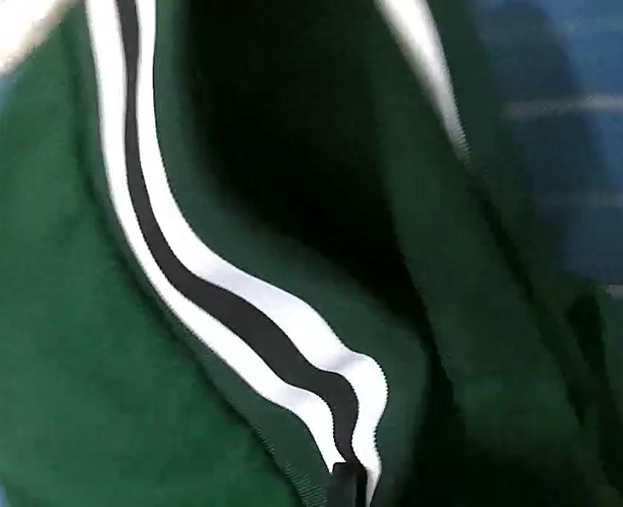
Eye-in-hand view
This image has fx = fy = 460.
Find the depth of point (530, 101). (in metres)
0.187 metres
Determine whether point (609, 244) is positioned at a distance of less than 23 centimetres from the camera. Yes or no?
yes
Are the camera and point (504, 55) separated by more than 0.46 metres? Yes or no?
no
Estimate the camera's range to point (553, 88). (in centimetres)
18.3 centimetres
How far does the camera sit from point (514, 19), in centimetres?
19.2 centimetres
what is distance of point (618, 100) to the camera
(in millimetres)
167 millimetres
